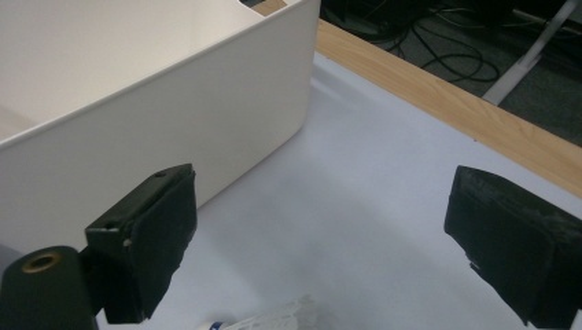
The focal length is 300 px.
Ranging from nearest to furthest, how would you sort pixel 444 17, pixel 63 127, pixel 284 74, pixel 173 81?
pixel 63 127, pixel 173 81, pixel 284 74, pixel 444 17

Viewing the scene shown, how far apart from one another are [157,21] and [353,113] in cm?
22.8

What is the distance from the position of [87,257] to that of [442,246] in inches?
9.97

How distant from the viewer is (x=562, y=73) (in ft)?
4.488

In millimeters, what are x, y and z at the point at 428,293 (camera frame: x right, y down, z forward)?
(104, 97, 224)

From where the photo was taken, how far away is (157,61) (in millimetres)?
329

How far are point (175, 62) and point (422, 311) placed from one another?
230 millimetres

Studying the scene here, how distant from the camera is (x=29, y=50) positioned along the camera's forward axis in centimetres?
24.6

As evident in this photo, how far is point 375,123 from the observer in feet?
1.063

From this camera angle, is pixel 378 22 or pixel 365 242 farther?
pixel 378 22

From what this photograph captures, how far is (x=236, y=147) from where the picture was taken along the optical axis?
0.234 meters

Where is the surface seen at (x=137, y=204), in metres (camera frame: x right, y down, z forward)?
(-0.034, 0.009, 0.067)

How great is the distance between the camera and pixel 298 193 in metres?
0.272

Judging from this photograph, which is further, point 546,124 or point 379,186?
point 546,124

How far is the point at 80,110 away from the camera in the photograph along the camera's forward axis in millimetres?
125

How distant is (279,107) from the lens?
9.61 inches

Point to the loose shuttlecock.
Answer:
(275,318)
